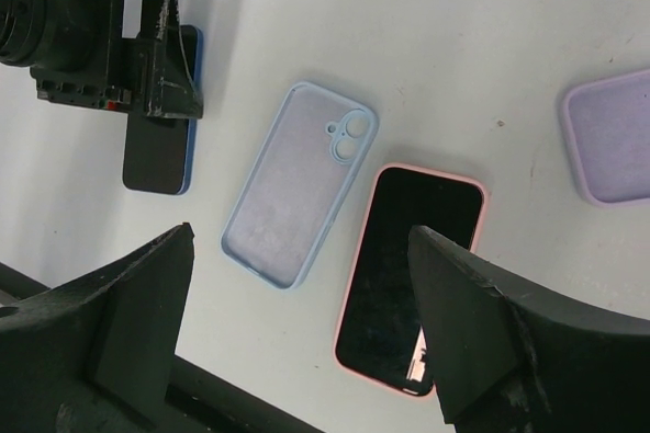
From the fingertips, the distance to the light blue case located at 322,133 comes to 7.4 in.
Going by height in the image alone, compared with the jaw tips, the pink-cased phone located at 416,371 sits lower.
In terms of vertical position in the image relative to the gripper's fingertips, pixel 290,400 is further down.
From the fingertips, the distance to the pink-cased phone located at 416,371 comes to 7.3 in.
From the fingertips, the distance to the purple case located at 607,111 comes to 8.8 in.
